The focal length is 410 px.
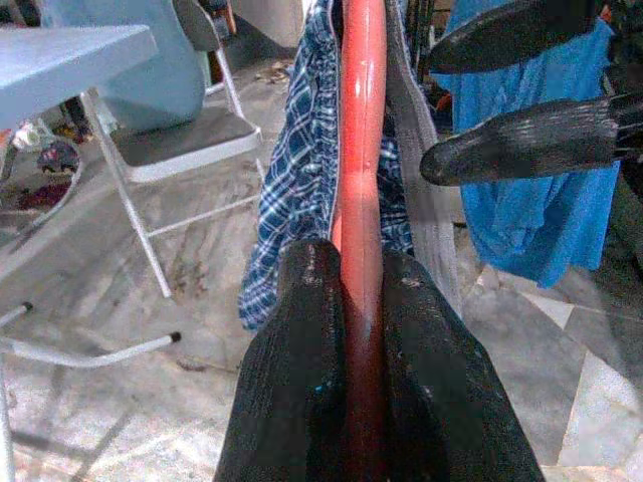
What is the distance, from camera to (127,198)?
3.562ft

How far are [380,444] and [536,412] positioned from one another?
0.969m

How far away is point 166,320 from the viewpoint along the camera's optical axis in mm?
1087

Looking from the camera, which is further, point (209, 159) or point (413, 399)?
point (209, 159)

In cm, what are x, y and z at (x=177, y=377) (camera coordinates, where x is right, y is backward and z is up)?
(-34.6, -95.2, -32.0)

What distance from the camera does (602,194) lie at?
0.632 m

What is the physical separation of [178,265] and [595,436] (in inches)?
44.96

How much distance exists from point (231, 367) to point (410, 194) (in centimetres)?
91.6

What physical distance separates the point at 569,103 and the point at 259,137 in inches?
40.12

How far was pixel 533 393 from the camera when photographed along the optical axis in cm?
89.6

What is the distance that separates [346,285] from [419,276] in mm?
14

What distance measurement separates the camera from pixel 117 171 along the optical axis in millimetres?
1074

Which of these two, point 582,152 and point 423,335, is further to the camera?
point 582,152

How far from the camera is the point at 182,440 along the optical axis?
83.9cm

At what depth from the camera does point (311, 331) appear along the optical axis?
0.211 feet

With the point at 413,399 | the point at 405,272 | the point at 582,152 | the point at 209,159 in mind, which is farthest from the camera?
the point at 209,159

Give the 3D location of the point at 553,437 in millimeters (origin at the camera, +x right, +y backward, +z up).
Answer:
(465, -824, -400)

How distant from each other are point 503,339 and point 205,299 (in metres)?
0.797

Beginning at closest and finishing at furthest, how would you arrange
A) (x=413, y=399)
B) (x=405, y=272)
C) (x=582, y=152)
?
(x=413, y=399)
(x=405, y=272)
(x=582, y=152)

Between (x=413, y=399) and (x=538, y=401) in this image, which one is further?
(x=538, y=401)

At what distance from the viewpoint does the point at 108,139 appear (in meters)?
1.097

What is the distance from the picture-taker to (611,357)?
96.2 cm

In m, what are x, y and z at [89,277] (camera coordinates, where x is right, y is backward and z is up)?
(-0.720, -1.241, -0.113)
